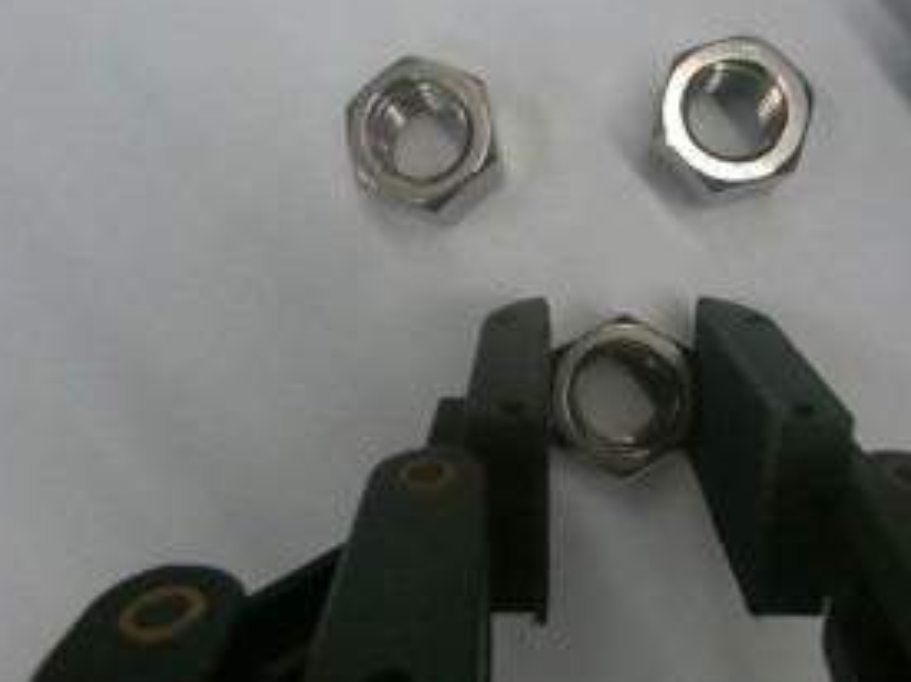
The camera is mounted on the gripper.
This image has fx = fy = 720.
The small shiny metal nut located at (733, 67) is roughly 2.1 centimeters across.
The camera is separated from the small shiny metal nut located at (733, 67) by 10.3 centimeters.
